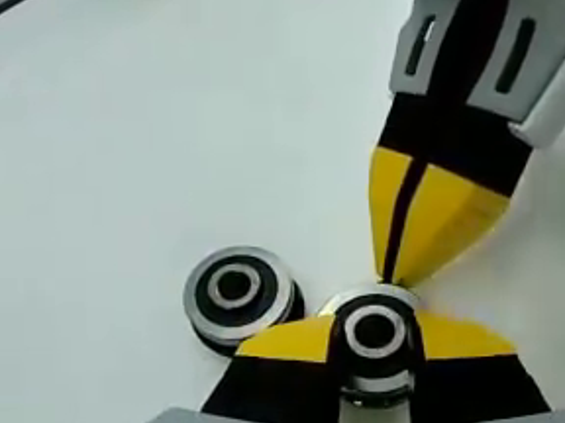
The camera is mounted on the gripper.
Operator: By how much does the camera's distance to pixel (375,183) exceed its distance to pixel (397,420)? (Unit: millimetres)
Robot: Pixel (375,183) is 26 millimeters farther back.
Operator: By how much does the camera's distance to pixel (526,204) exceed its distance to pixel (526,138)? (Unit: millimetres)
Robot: Pixel (526,204) is 67 millimeters farther back.
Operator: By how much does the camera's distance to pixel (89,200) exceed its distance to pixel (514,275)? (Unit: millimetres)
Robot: Pixel (89,200) is 87 millimeters farther back.
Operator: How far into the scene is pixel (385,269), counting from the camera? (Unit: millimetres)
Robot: Around 147 millimeters.
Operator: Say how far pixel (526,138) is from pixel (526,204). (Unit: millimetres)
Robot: That's roughly 82 millimeters.
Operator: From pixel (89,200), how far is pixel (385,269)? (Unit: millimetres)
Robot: Somewhere around 181 millimeters.
